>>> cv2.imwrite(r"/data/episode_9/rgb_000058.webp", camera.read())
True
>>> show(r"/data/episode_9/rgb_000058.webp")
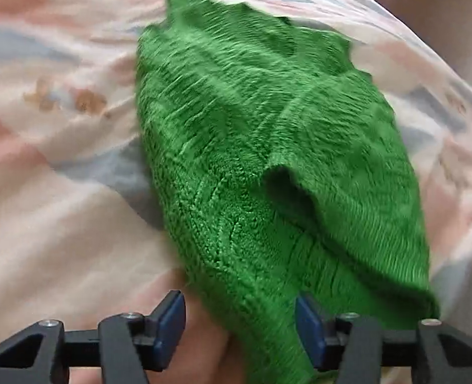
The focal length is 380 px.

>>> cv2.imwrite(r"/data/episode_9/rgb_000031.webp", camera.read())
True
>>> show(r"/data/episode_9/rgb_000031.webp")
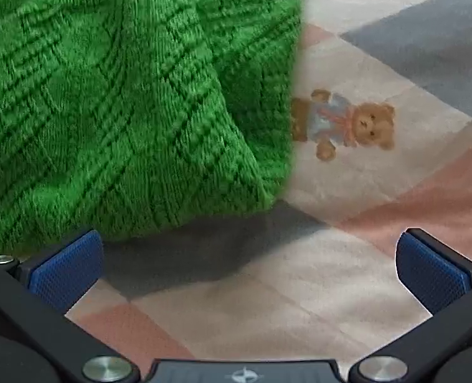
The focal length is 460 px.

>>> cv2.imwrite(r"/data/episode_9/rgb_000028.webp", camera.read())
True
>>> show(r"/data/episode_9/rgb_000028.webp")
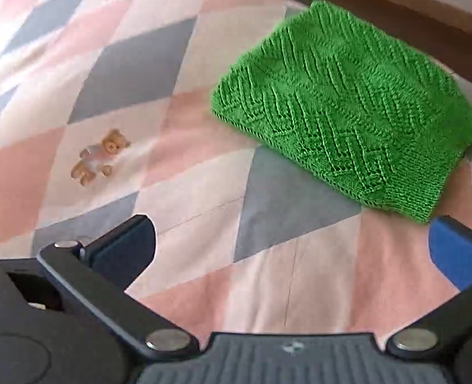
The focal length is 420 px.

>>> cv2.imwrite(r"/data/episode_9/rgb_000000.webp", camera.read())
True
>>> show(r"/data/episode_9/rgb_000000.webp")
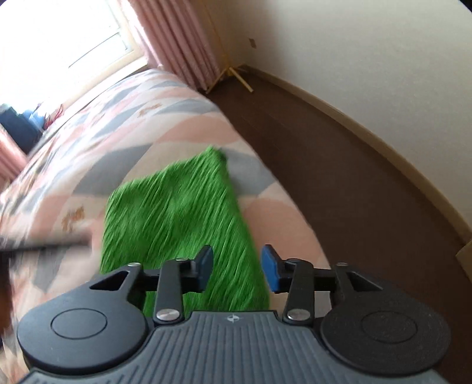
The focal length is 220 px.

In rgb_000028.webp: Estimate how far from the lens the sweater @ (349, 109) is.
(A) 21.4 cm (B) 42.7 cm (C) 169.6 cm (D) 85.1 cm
B
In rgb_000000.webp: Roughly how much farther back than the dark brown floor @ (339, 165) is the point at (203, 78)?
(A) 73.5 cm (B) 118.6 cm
A
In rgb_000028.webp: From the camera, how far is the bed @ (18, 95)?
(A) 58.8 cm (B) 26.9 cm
A
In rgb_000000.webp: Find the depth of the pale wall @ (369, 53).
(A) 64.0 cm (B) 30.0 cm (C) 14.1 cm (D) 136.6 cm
A
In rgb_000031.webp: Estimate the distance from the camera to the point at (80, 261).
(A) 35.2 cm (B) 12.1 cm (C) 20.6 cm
B
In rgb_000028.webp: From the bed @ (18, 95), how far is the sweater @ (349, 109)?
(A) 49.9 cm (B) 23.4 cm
A
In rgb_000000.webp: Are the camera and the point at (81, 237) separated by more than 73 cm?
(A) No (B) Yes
A
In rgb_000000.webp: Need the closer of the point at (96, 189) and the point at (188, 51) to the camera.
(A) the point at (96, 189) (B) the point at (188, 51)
A
